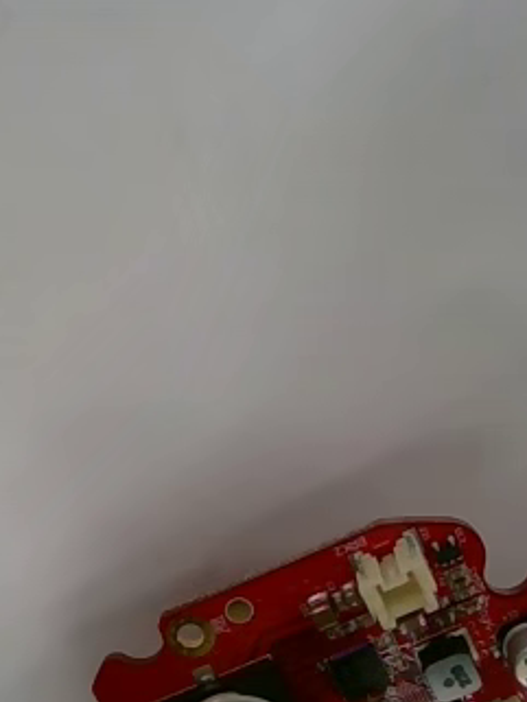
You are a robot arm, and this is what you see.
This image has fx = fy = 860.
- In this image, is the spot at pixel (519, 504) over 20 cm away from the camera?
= no
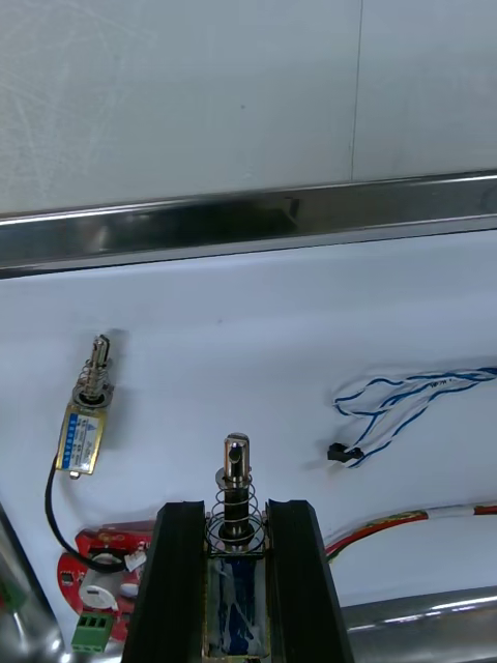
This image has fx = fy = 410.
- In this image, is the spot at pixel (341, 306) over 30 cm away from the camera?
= no
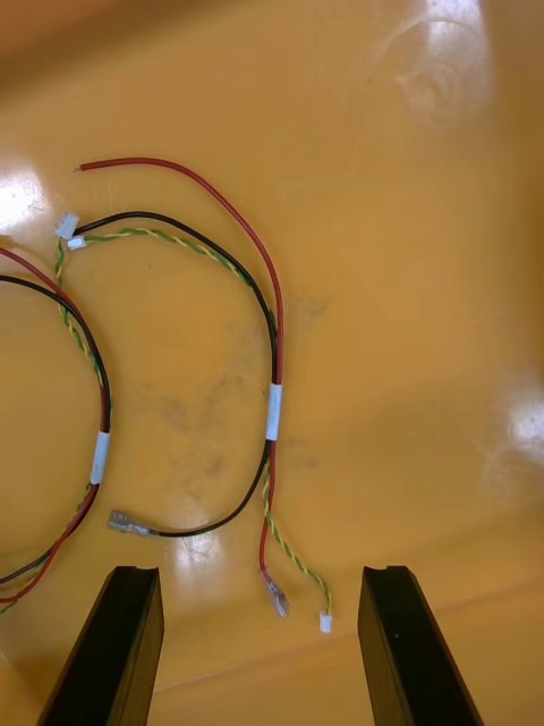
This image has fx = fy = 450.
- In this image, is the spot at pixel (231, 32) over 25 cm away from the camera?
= no
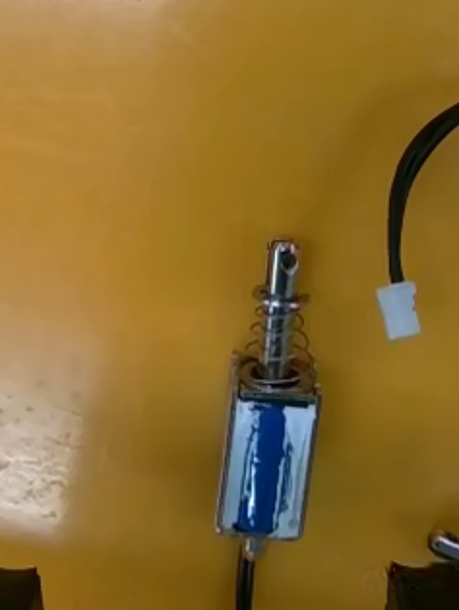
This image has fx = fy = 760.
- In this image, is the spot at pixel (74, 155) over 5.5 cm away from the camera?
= yes
